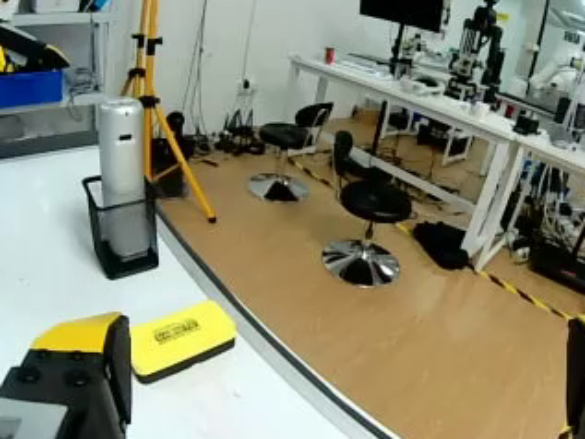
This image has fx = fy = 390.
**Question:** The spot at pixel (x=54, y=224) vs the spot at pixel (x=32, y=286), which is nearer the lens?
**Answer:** The spot at pixel (x=32, y=286) sits closer.

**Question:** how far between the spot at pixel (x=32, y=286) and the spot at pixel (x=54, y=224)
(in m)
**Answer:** Looks like 0.13 m.

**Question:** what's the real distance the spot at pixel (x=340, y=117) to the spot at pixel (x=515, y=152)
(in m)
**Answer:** ~2.60 m

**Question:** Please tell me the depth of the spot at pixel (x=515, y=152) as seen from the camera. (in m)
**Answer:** Maybe 1.65 m.

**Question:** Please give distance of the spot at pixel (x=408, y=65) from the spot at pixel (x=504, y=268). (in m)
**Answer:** Roughly 1.82 m in a straight line.

